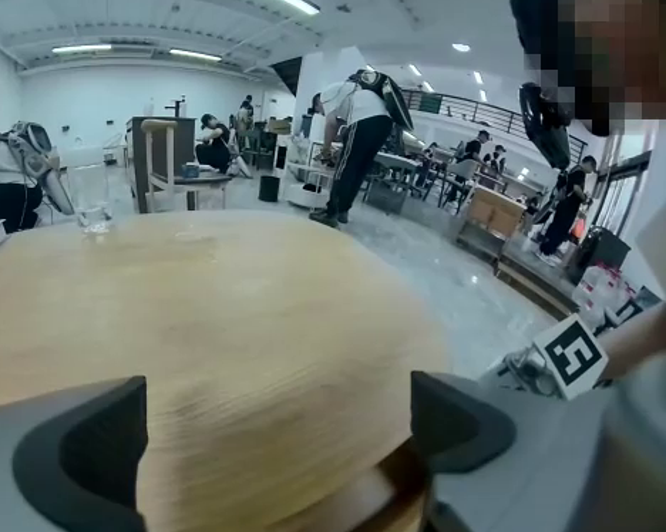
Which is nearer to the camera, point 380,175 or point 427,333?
point 427,333

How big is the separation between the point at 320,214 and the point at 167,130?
5.004 ft

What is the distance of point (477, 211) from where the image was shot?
237.5cm

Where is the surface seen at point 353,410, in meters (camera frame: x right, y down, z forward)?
(0.021, 0.113, 0.152)

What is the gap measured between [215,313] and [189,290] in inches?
1.93

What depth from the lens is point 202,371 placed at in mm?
135

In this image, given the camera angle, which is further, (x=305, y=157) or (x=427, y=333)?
(x=305, y=157)

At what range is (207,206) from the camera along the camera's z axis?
1737mm

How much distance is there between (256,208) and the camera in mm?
1967

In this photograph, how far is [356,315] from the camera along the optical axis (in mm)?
255

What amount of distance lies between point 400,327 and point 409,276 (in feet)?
4.331

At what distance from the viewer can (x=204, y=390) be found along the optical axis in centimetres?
12.4

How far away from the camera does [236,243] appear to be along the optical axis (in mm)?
323

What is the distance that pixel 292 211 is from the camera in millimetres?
2137

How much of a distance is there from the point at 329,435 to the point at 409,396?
8.6cm

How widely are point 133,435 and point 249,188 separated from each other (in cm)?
299.9

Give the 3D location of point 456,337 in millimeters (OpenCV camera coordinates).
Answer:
(644, 358, 1047)

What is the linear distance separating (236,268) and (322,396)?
7.64 inches

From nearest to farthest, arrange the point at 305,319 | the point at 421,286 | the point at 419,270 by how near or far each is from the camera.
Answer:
the point at 305,319 → the point at 421,286 → the point at 419,270

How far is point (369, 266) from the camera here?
37.6 centimetres

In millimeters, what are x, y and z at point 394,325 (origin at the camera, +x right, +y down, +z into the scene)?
(77, 71, 260)

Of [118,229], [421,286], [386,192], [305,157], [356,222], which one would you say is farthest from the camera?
[305,157]
